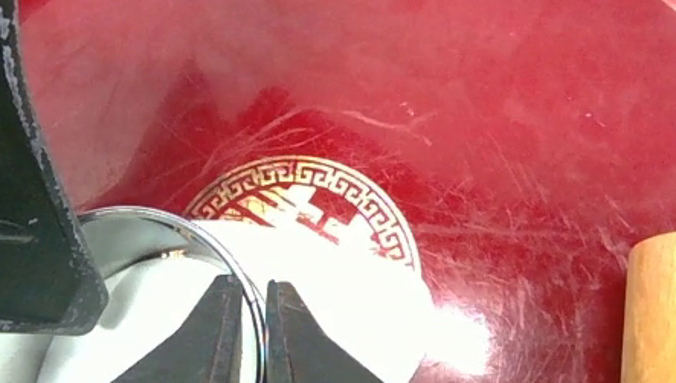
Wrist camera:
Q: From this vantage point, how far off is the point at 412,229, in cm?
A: 17.6 cm, roughly.
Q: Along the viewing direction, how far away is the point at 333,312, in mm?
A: The point at 333,312 sits about 169 mm away.
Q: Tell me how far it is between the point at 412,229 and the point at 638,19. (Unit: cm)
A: That's roughly 8.6 cm.
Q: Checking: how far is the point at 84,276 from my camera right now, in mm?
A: 148 mm.
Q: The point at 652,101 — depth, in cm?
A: About 18.3 cm.
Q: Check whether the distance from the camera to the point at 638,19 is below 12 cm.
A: No.
